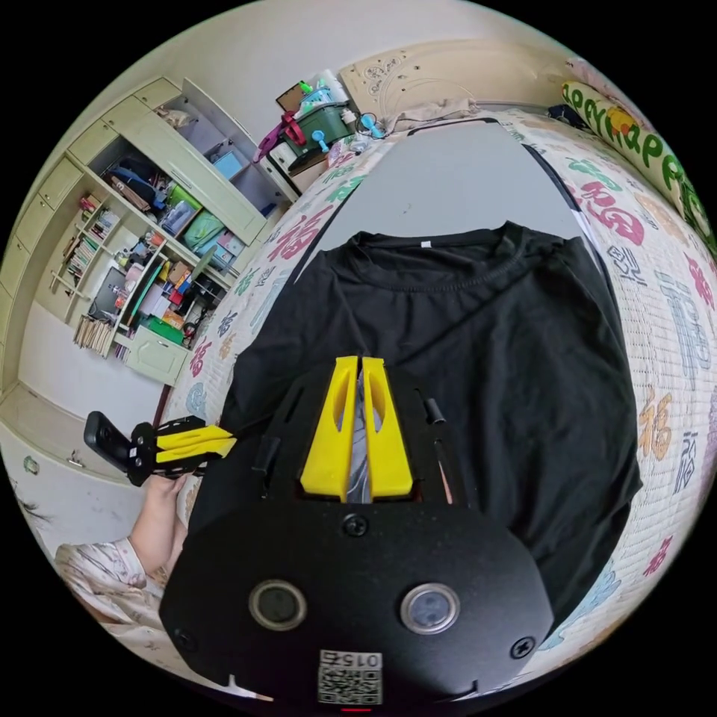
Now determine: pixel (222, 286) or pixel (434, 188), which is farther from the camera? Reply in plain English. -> Pixel (222, 286) is farther.
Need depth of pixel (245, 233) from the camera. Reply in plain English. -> Somewhere near 246.3cm.
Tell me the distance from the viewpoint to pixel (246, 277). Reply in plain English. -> About 76.9cm from the camera.
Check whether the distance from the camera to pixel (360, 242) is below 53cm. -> yes
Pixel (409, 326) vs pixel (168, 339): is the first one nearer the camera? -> yes
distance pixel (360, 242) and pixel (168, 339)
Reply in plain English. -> 311.2cm or so.
